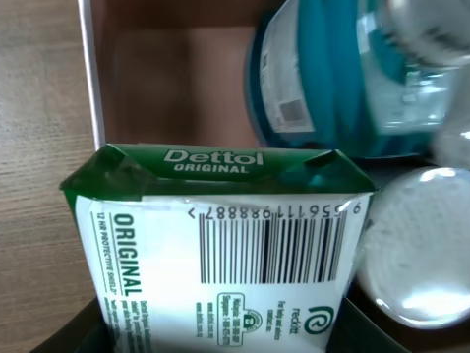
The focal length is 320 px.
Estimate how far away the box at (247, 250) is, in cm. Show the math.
Actual span ≈ 4.9 cm
Edge pixels: (83, 247), (355, 252)
Span in the image = √((355 − 83)² + (252 − 247)²) = 272 px
Distance = focal length × actual span / span in the image = 320 × 4.9 / 272 = 5.8 cm
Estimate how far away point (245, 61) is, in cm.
20.4
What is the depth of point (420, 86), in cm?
10.5
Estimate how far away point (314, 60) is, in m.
0.11
